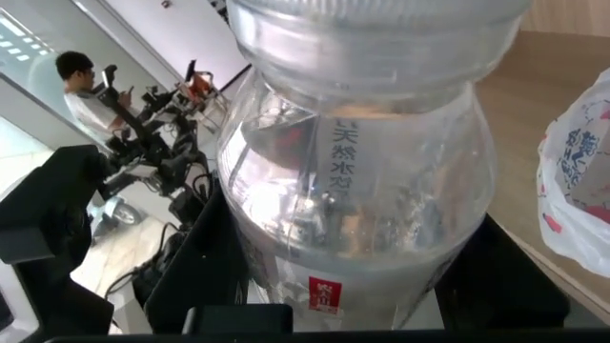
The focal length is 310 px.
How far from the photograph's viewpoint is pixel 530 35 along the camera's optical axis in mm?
812

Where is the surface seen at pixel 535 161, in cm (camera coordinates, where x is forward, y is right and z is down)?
(59.2, 43.7, -2.0)

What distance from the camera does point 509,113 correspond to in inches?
27.75

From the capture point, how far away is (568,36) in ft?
2.400

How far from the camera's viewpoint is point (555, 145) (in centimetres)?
44.3

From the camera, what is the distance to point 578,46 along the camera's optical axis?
698mm

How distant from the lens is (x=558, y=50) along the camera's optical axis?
28.64 inches

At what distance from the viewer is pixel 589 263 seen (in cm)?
36.0

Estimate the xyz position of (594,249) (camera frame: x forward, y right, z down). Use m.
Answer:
(0.350, 0.323, 0.087)

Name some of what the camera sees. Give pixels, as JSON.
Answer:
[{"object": "bottle", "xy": [362, 163]}]

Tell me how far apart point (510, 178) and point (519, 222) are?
0.334 feet

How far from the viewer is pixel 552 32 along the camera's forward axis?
772mm
